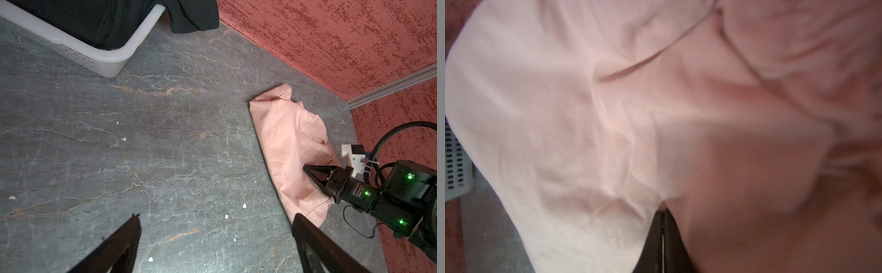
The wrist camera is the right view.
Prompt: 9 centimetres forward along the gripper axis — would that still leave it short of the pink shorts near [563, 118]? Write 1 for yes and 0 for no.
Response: 0

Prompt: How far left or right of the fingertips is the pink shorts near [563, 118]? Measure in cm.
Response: 6.8 to the left

